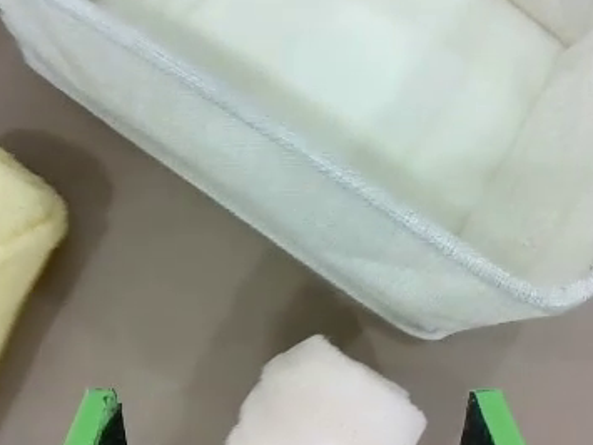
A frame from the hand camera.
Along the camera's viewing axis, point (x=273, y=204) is 232mm out.
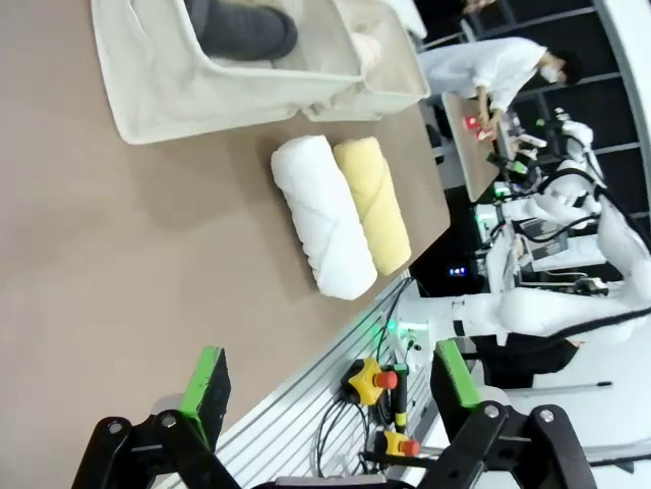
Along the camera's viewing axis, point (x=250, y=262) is 423mm out.
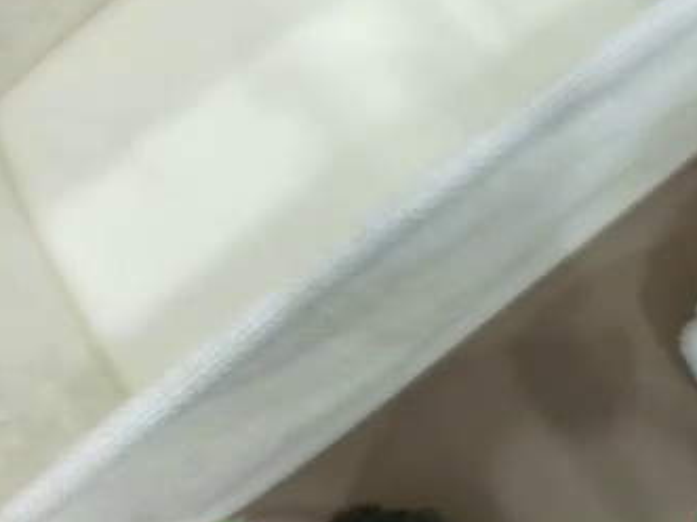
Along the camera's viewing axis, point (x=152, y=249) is 286mm out.
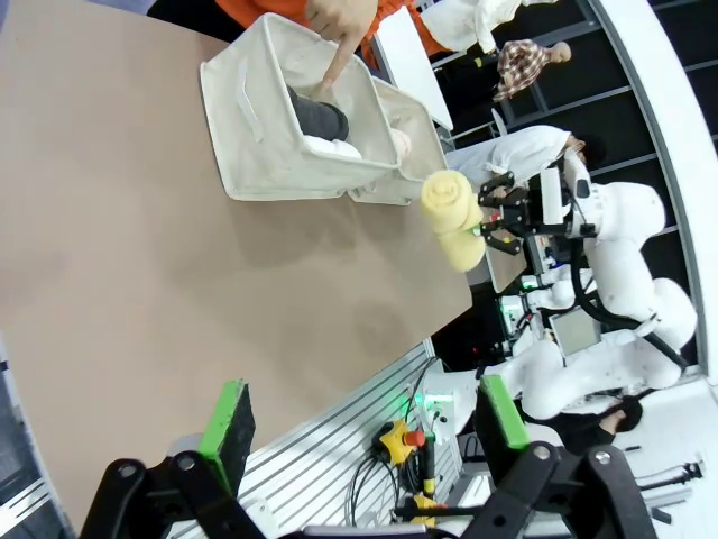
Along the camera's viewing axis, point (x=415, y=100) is 886mm out.
